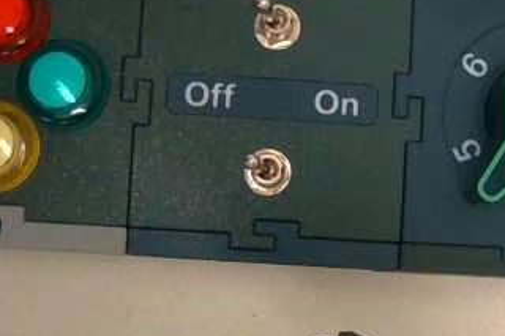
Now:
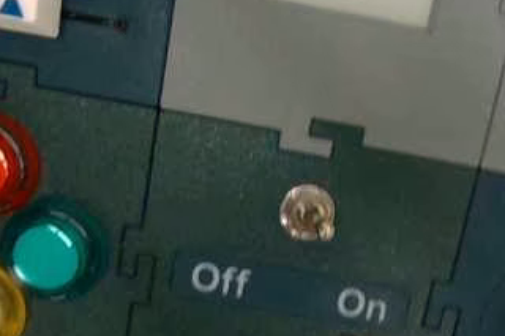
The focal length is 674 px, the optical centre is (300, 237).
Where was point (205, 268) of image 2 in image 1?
[196, 86]
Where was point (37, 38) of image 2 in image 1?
out of view
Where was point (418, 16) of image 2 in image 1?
out of view
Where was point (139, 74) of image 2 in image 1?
out of view
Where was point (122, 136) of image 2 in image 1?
out of view
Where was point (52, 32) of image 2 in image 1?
out of view
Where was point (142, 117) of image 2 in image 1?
out of view
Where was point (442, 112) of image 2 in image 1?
out of view
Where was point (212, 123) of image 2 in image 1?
out of view
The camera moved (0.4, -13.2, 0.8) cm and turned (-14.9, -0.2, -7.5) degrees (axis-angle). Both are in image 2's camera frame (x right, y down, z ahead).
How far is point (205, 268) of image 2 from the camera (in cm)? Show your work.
Same point in image 1: (196, 86)
Lens distortion: small
With the camera's turn undone = (196, 86) rotated by (14.9, 0.2, 7.5) degrees = (223, -128)
Parallax in y = -128 − 268 = -396 px
Pixels from centre = -128 − 237 = -365 px
Depth = (focal length × move down − pixels from centre × move ahead) ÷ parallax = (674 × (-13.2) − (-365) × 0.8) ÷ (-396) = (-8896.8 − (-292)) ÷ (-396) = -8604.8 ÷ (-396) = 21.7 cm
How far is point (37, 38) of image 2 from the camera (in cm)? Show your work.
Same point in image 1: out of view, so can't triangulate
Depth ≈ 19.9 cm
